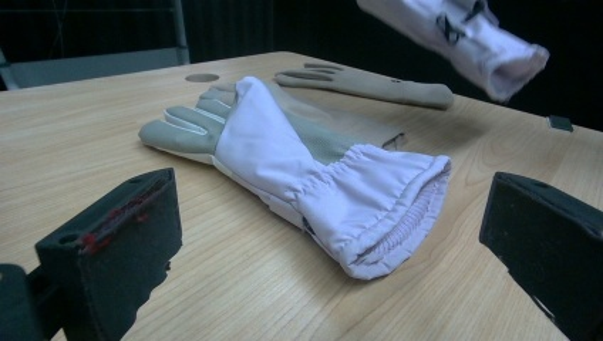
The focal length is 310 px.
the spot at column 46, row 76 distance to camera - 929 millimetres
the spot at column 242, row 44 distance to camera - 1204 millimetres
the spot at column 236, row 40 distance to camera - 1193 millimetres
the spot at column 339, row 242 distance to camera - 148 millimetres
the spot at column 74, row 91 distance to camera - 387 millimetres
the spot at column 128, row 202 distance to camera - 66 millimetres
